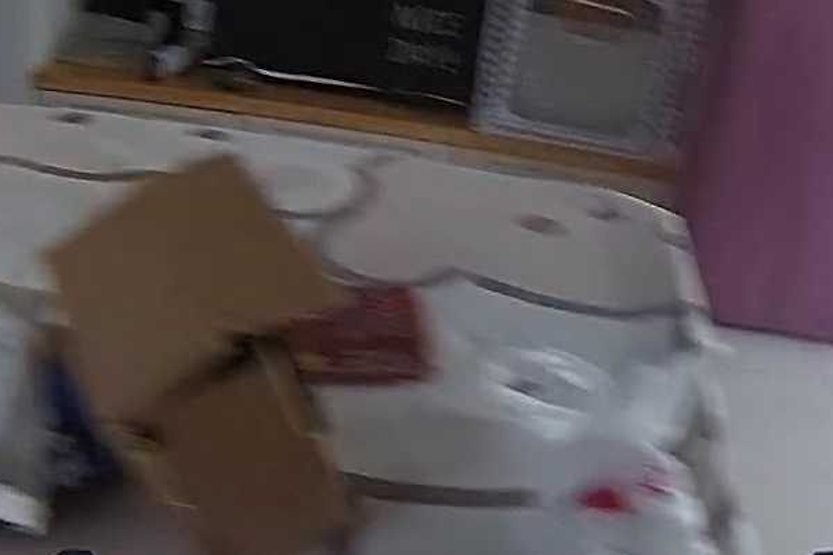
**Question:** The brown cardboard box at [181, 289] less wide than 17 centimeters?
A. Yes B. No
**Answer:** A

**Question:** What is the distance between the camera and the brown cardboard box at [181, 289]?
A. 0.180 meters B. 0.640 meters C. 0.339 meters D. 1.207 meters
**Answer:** C

